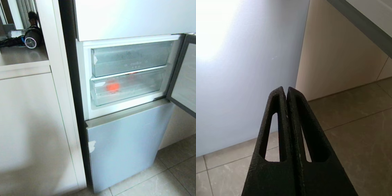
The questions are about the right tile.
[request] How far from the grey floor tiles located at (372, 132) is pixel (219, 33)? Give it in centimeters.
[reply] Roughly 103.1 cm
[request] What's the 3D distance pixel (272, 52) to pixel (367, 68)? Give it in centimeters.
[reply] Roughly 71.2 cm
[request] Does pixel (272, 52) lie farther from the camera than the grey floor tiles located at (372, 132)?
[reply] No
